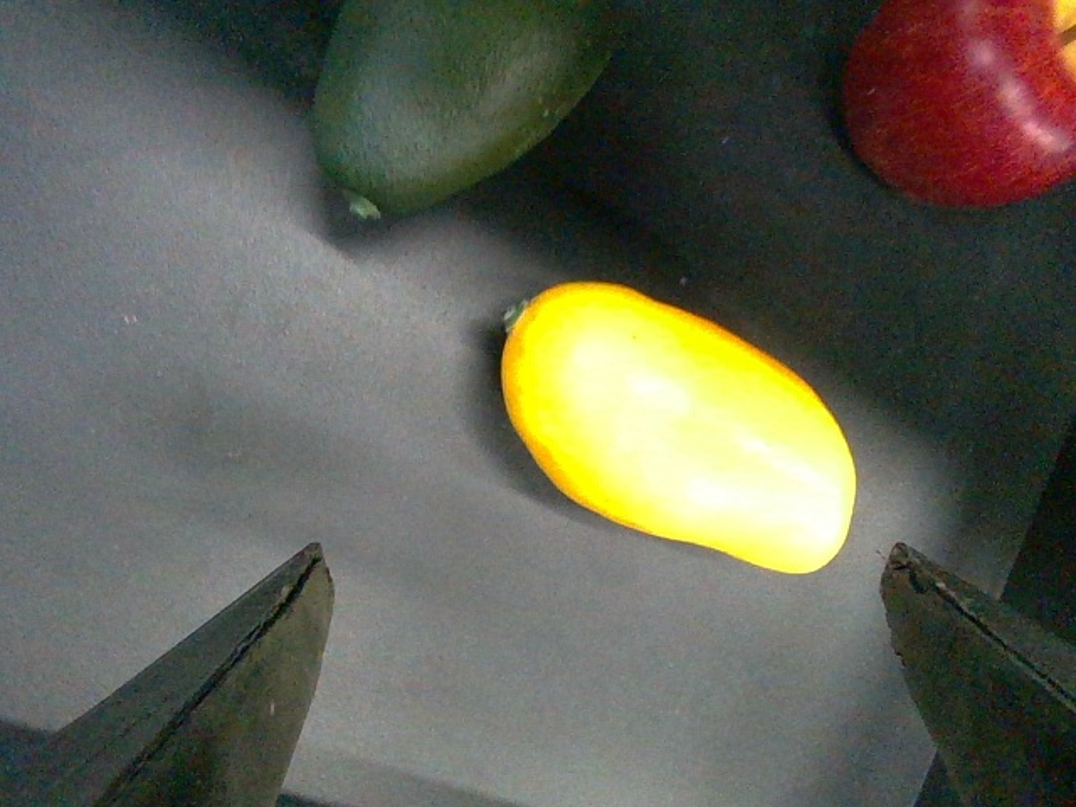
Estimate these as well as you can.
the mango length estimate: 4.2 inches
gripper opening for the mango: 2.3 inches
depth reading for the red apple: 7.1 inches
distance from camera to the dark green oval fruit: 5.6 inches
